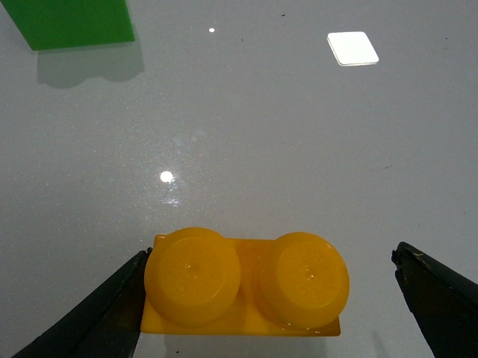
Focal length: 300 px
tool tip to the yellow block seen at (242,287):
1.9 cm
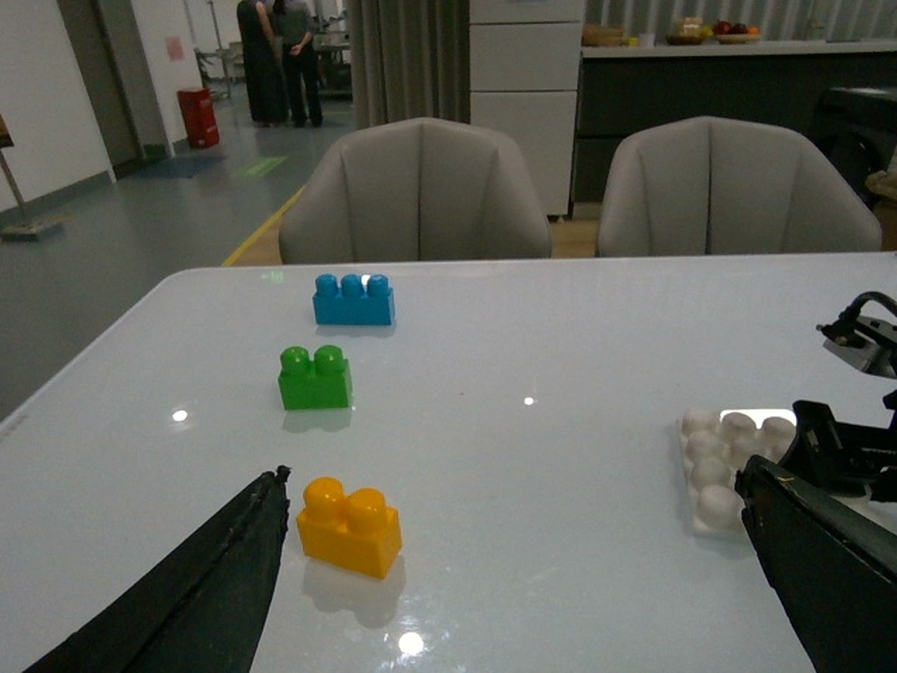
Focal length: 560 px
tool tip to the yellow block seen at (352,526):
29.1 cm
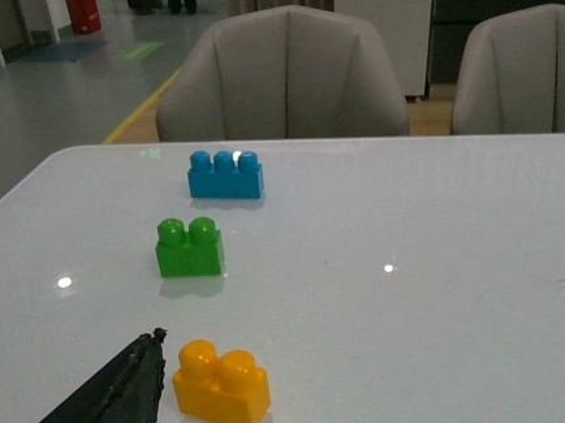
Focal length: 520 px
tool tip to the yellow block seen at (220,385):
29.5 cm
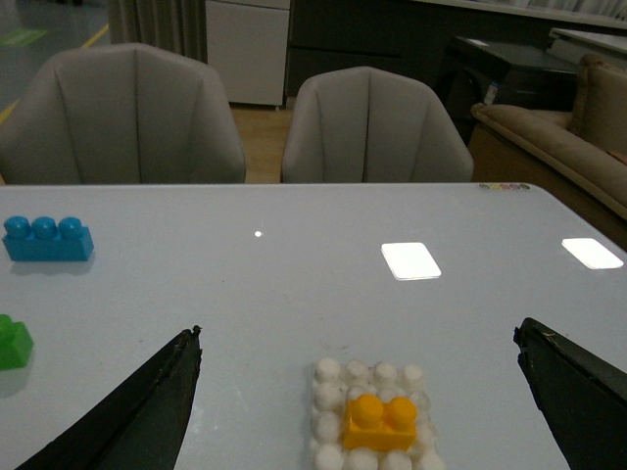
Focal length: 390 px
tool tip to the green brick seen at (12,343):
42.9 cm
